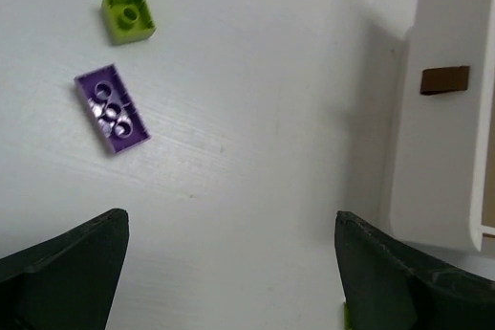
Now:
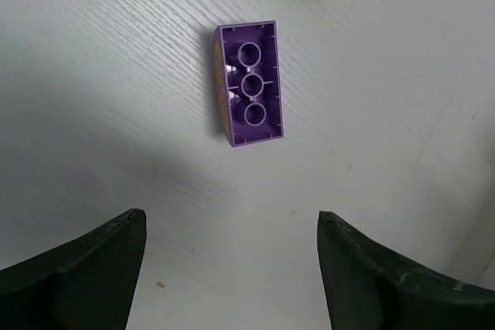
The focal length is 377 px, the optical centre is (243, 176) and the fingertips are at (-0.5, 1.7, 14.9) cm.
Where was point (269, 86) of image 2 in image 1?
[128, 107]
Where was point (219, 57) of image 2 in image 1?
[84, 100]
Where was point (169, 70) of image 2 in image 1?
[55, 120]
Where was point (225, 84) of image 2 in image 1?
[95, 116]
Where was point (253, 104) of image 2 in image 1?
[119, 122]
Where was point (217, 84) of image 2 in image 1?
[92, 119]
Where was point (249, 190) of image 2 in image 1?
[148, 188]
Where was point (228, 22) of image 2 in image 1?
[82, 74]
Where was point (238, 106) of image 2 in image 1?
[111, 128]
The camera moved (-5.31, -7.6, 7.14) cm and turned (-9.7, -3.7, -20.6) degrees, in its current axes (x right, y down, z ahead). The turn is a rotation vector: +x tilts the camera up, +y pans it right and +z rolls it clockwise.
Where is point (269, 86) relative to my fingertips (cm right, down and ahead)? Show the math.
Match in image 1: (128, 107)
Lens distortion: small
Corrected for the turn = (128, 107) rotated by (9.7, 3.7, 20.6) degrees = (192, 7)
Disparity in y = 7 − 86 = -79 px
Pixels from centre = 7 − 176 = -169 px
Depth = (focal length × move down − pixels from centre × move ahead) ÷ disparity = (377 × (-7.6) − (-169) × 7.14) ÷ (-79) = (-2865.2 − (-1206.66)) ÷ (-79) = -1658.54 ÷ (-79) = 21.0 cm
Right of the camera = (x − centre x) × depth ÷ focal length = (269 − 243) × 21.0 ÷ 377 = 1.4 cm
Down from the camera = (y − centre y) × depth ÷ focal length = (86 − 176) × 21.0 ÷ 377 = -5.0 cm
Offset = (right, down, depth) − fingertips = (1.4, -5.0, 21.0) − (-0.5, 1.7, 14.9) = (1.9, -6.7, 6.1) cm
Between the fingers? no
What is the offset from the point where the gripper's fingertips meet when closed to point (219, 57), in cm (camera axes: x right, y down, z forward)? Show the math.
Match in image 1: (84, 100)
Lens distortion: small
Corrected for the turn = (84, 100) rotated by (9.7, 3.7, 20.6) degrees = (152, -16)
Disparity in y = -16 − 57 = -73 px
Pixels from centre = -16 − 176 = -192 px
Depth = (focal length × move down − pixels from centre × move ahead) ÷ disparity = (377 × (-7.6) − (-192) × 7.14) ÷ (-73) = (-2865.2 − (-1370.88)) ÷ (-73) = -1494.32 ÷ (-73) = 20.5 cm
Right of the camera = (x − centre x) × depth ÷ focal length = (219 − 243) × 20.5 ÷ 377 = -1.3 cm
Down from the camera = (y − centre y) × depth ÷ focal length = (57 − 176) × 20.5 ÷ 377 = -6.5 cm
Offset = (right, down, depth) − fingertips = (-1.3, -6.5, 20.5) − (-0.5, 1.7, 14.9) = (-0.8, -8.2, 5.6) cm
Between the fingers? no
